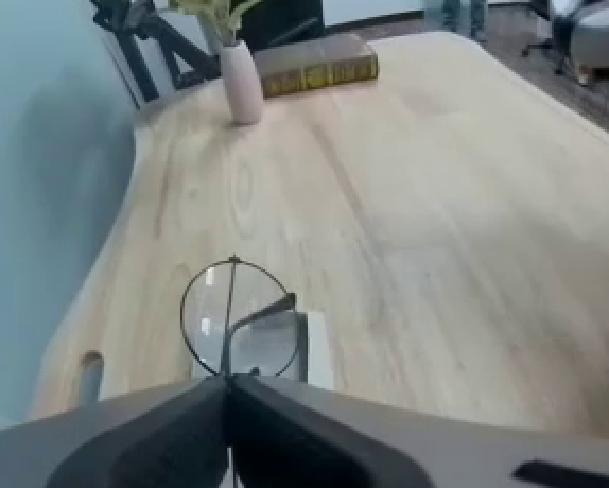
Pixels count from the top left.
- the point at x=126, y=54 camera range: 120.2 cm
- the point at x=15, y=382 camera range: 43.6 cm
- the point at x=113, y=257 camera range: 32.8 cm
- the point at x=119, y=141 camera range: 112.2 cm
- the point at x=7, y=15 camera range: 50.0 cm
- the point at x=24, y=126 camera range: 57.6 cm
